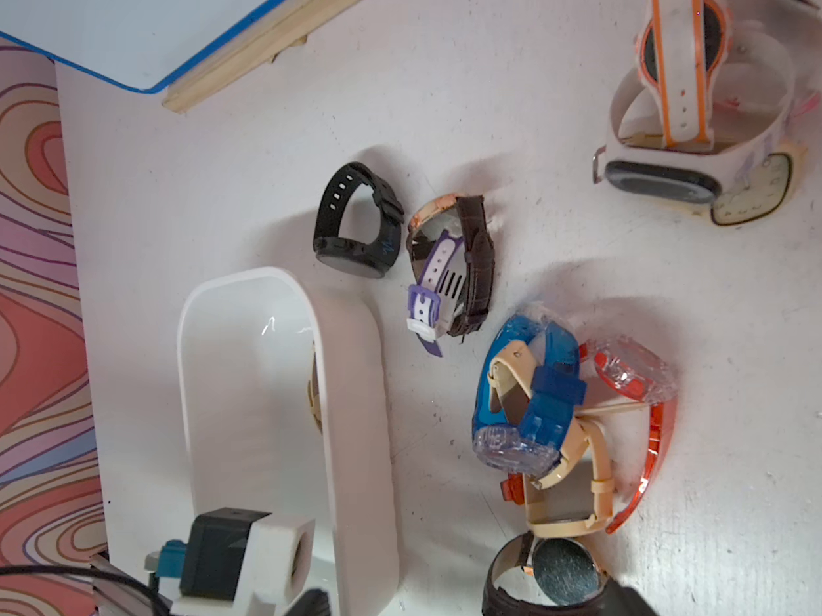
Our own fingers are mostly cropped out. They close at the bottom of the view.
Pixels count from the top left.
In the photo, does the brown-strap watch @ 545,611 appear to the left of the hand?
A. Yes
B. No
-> B
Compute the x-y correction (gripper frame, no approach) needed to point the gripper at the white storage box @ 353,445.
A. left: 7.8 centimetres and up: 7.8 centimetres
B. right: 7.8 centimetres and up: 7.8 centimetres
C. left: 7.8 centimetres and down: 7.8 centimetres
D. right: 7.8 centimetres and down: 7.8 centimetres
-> C
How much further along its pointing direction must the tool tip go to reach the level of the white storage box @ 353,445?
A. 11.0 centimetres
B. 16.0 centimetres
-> B
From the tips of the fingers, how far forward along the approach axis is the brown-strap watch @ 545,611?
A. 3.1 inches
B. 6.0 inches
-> A
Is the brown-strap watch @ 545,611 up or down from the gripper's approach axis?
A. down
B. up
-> A
